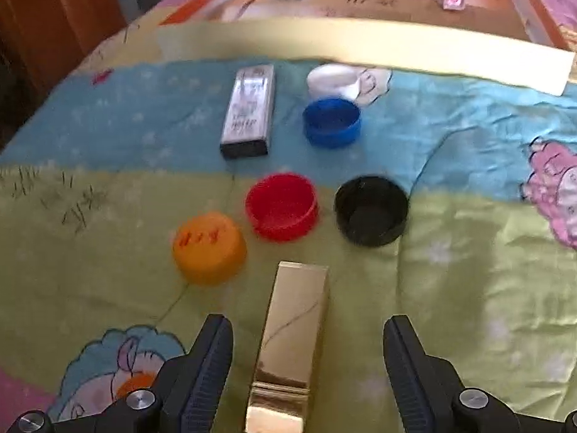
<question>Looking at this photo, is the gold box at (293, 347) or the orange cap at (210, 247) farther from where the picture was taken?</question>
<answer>The orange cap.</answer>
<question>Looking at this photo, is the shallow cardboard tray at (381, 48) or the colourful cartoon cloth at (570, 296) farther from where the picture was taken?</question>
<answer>The shallow cardboard tray.</answer>
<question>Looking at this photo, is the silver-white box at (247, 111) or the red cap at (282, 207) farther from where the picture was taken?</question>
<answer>The silver-white box.</answer>
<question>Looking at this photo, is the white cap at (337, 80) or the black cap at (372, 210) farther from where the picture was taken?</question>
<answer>The white cap.</answer>
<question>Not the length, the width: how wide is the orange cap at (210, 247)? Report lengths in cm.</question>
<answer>Approximately 3.0 centimeters.</answer>
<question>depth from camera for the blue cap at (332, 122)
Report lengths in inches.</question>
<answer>Approximately 7.8 inches.</answer>
